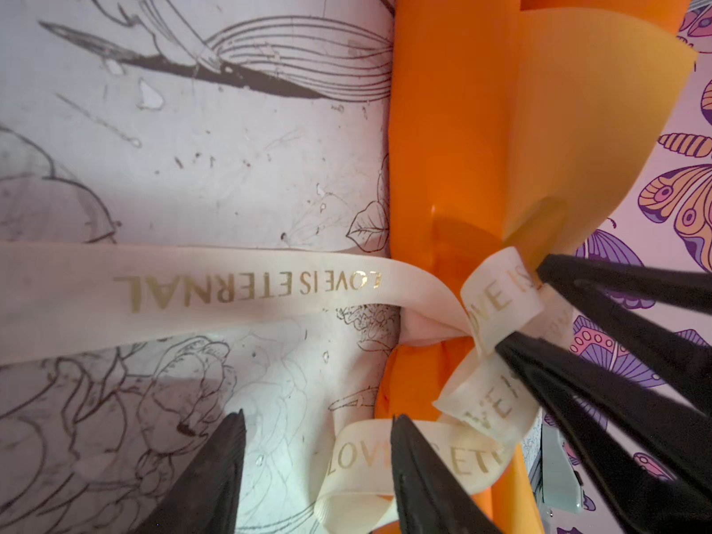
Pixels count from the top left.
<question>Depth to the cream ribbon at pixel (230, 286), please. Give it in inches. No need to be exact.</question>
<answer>I'd say 4 in.</answer>
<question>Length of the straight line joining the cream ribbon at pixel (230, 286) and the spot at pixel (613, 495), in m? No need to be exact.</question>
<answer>Close to 0.14 m.</answer>
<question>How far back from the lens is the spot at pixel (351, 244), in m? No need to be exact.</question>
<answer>Roughly 0.15 m.</answer>
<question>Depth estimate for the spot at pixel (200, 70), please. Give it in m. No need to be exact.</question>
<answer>Estimated at 0.09 m.</answer>
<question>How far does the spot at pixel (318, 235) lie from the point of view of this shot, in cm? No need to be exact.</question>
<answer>Its depth is about 13 cm.</answer>
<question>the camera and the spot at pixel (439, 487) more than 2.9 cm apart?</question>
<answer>yes</answer>
